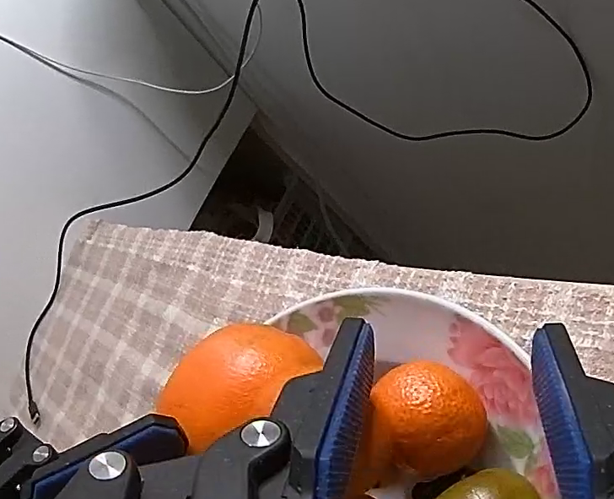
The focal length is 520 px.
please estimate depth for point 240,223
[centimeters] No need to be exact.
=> 76
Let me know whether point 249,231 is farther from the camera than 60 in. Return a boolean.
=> False
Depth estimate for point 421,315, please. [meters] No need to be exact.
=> 0.18
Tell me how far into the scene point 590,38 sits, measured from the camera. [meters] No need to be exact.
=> 0.35
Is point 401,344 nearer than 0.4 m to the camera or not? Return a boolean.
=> True
